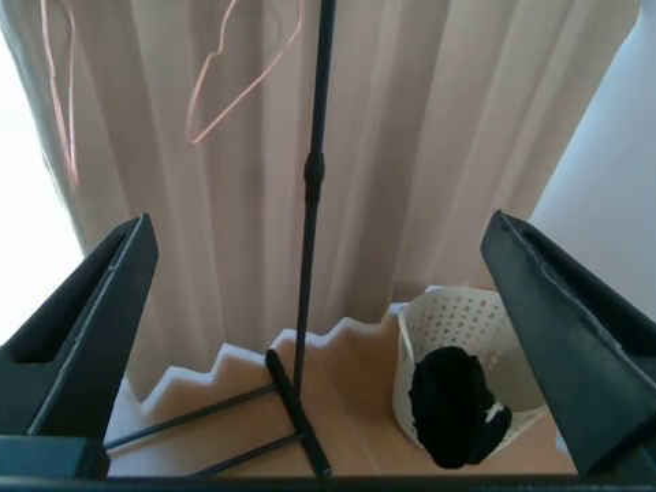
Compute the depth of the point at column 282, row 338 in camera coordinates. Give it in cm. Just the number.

147.1

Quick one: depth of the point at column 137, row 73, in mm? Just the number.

743

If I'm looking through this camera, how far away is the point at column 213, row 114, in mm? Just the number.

870

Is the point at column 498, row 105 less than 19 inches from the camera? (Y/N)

N

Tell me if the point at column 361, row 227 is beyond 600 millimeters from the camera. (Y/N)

Y

